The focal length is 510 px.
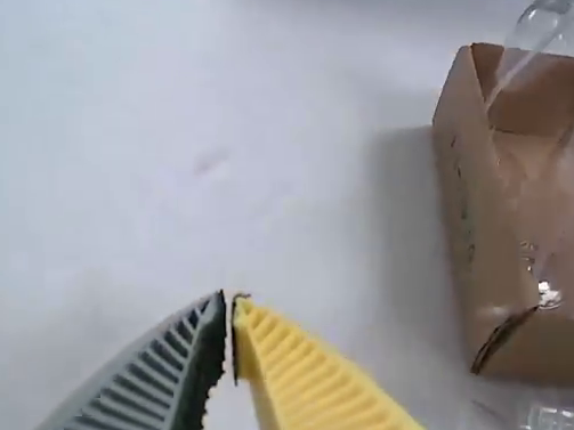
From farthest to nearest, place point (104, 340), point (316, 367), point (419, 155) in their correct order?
point (419, 155)
point (104, 340)
point (316, 367)

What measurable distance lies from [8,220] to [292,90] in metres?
0.21

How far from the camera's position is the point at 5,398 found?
0.758 feet

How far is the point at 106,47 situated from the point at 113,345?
249 millimetres

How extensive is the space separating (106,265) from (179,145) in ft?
0.32

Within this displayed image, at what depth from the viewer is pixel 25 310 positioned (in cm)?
25.7

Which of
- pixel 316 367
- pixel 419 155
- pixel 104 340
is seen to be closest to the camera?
pixel 316 367

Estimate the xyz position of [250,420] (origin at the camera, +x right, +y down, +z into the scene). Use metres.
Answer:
(-0.017, 0.095, 0.241)

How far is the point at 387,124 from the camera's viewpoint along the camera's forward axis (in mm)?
363

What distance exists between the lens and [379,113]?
0.37 meters

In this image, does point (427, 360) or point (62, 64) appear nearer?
point (427, 360)

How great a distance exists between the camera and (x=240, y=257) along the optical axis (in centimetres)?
28.6

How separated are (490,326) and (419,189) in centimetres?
10.6

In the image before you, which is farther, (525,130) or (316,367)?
(525,130)

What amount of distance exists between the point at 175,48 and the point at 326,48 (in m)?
0.12

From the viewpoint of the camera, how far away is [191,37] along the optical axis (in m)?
0.41

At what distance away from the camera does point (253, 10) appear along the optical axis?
0.44 meters

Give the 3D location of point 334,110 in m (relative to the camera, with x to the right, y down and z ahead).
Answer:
(0.034, -0.075, 0.369)

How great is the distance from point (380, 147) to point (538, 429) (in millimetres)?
185

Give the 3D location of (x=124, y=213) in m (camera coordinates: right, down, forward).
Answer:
(-0.095, -0.001, 0.298)

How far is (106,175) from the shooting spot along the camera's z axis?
12.41 inches

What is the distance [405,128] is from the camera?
1.195ft

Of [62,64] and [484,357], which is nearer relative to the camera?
[484,357]
